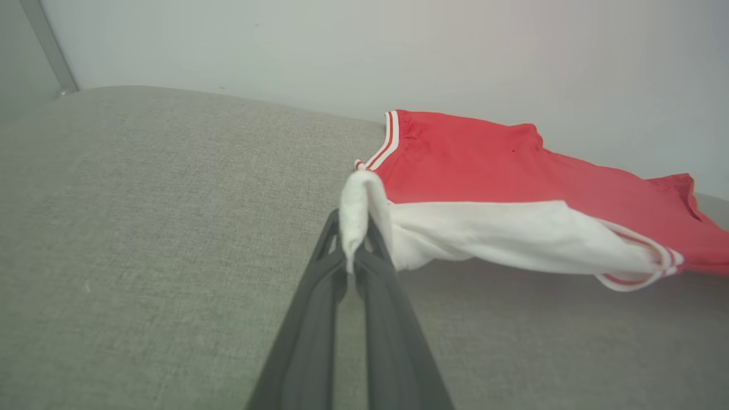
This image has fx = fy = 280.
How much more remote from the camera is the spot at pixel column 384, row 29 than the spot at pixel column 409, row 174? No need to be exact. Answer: 6 in
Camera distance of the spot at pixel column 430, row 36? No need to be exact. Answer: 17 in
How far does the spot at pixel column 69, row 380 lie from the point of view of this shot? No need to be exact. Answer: 4 in
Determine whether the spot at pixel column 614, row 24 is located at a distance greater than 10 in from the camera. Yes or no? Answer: Yes
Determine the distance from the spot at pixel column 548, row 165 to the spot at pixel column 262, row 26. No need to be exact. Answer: 18 in
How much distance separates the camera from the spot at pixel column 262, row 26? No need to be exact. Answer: 17 in
